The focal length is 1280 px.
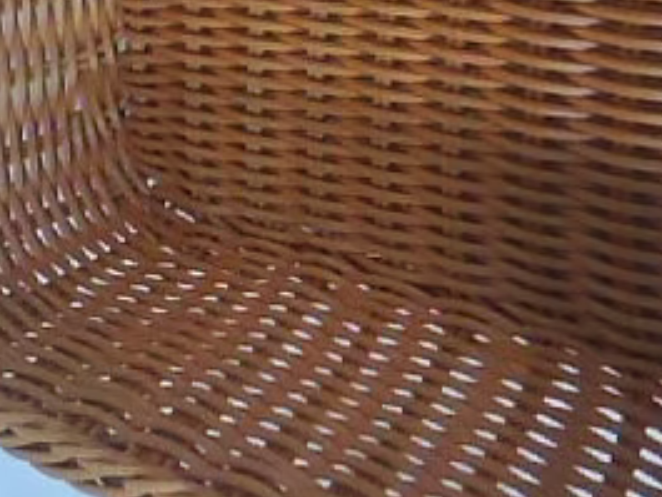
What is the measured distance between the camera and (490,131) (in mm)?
304

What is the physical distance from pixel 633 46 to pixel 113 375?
0.488 feet

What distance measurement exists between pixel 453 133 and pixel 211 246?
0.301ft

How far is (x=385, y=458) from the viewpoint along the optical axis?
28.0 cm

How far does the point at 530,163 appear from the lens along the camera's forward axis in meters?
0.300

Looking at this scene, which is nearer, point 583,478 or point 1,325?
point 583,478

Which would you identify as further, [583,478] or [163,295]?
[163,295]

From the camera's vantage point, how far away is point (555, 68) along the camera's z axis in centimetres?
28.9

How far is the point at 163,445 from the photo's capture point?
0.292 meters

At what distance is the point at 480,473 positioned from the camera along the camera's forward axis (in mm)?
274

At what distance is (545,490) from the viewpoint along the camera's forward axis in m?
0.268

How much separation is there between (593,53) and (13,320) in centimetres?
17.4

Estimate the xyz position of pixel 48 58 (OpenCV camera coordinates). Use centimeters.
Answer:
(-8.2, -5.5, 37.1)

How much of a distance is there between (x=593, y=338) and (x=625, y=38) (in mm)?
71

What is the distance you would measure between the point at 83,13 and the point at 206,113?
4.9cm

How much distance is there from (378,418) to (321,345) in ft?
0.111

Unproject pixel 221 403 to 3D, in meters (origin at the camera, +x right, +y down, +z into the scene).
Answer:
(-0.025, 0.035, 0.304)

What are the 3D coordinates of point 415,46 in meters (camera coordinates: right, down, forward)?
(0.021, -0.050, 0.312)

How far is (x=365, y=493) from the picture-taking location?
0.269m

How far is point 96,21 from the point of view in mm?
374
